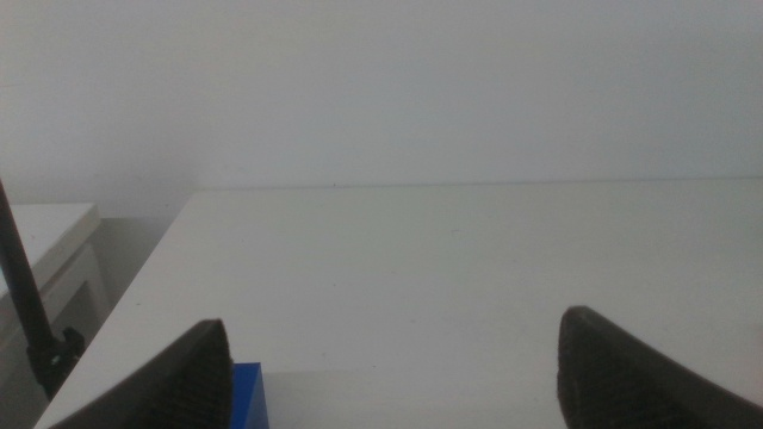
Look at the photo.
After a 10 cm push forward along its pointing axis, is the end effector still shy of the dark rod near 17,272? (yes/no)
Yes.
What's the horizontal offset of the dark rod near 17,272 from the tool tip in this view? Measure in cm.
28.5 cm to the left.
